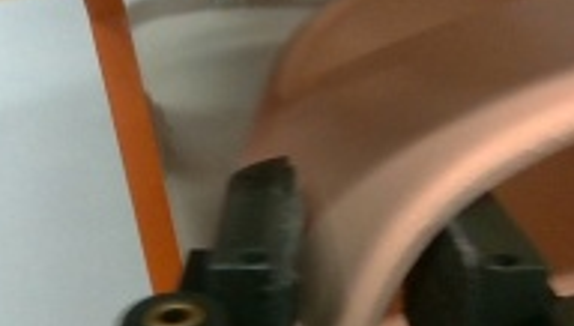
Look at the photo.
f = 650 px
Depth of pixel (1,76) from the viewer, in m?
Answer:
0.278 m
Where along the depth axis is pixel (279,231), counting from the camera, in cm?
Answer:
8.5 cm
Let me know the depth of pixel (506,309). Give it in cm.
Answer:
7.4 cm
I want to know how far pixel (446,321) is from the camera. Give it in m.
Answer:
0.081 m
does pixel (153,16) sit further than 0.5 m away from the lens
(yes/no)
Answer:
no
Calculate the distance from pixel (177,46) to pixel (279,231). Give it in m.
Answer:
0.209 m
